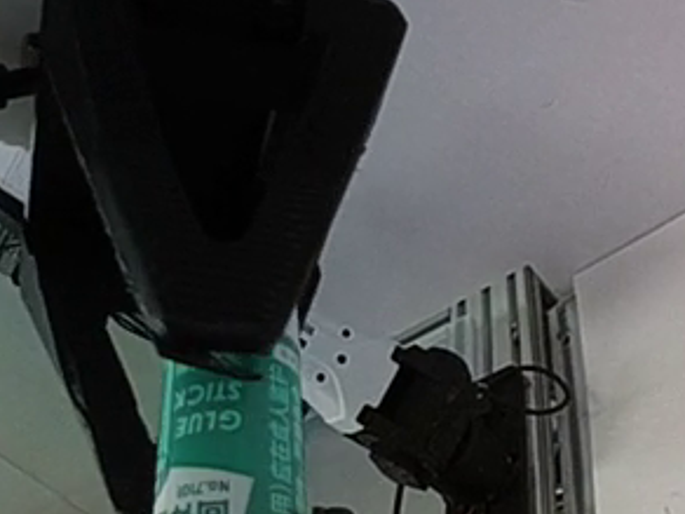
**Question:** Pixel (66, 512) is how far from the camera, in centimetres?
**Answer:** 193.2 cm

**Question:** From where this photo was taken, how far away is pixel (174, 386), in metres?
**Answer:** 0.103 m

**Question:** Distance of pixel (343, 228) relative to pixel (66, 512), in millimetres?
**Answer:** 1559 mm

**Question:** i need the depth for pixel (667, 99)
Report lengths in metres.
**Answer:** 0.591 m

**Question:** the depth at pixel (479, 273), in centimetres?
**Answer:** 73.5 cm

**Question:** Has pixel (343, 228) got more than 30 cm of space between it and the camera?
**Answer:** yep

